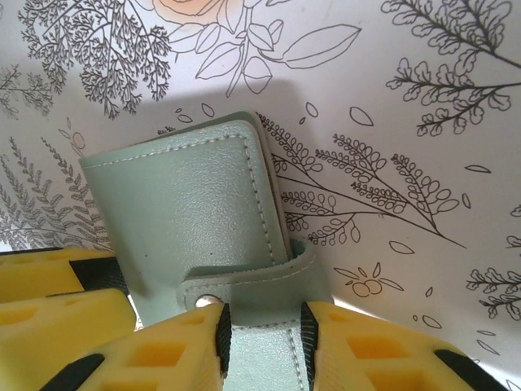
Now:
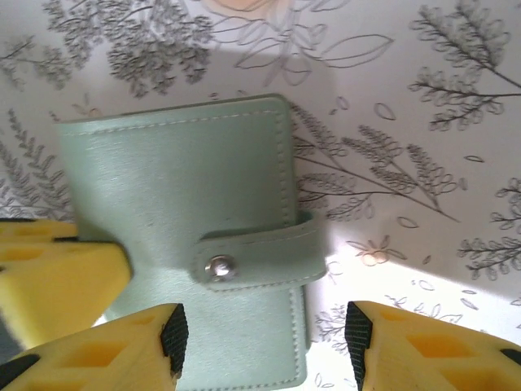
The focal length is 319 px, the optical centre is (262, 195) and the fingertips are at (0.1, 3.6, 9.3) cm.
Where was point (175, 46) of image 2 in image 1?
[137, 62]
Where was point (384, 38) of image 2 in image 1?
[350, 28]
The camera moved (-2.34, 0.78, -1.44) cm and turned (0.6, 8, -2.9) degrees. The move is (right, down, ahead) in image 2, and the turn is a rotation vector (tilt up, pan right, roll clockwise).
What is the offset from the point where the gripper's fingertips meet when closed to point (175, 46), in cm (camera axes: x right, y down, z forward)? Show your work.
In image 1: (137, 62)
Lens distortion: small
Without the rotation = (137, 62) rotated by (-0.6, -8, 2.9) degrees = (91, 49)
Disparity in x = 91 - 175 = -84 px
Pixels from centre = 91 - 262 = -171 px
Depth = (focal length · move right - pixels from centre · move ahead) / disparity = (319 · (-2.34) - (-171) · (-1.44)) / (-84) = (-746.46 - 246.24) / (-84) = -992.7 / (-84) = 11.8 cm
Right of the camera = (x - centre x) · depth / focal length = (175 - 262) · 11.8 / 319 = -3.2 cm
Down from the camera = (y - centre y) · depth / focal length = (46 - 195) · 11.8 / 319 = -5.5 cm
From the fingertips = (right, down, depth) - fingertips = (-3.2, -5.5, 11.8) - (0.1, 3.6, 9.3) = (-3.3, -9.1, 2.5) cm
Is that point where the fingertips would close? no
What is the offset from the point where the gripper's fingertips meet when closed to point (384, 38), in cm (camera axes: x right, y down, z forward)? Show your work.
In image 1: (350, 28)
Lens distortion: small
Without the rotation = (350, 28) rotated by (-0.6, -8, 2.9) degrees = (311, 40)
Disparity in x = 311 - 384 = -73 px
Pixels from centre = 311 - 262 = 49 px
Depth = (focal length · move right - pixels from centre · move ahead) / disparity = (319 · (-2.34) - 49 · (-1.44)) / (-73) = (-746.46 - (-70.56)) / (-73) = -675.9 / (-73) = 9.3 cm
Right of the camera = (x - centre x) · depth / focal length = (384 - 262) · 9.3 / 319 = 3.6 cm
Down from the camera = (y - centre y) · depth / focal length = (38 - 195) · 9.3 / 319 = -4.6 cm
From the fingertips = (right, down, depth) - fingertips = (3.6, -4.6, 9.3) - (0.1, 3.6, 9.3) = (3.5, -8.2, 0.0) cm
Is that point where the fingertips would close? no
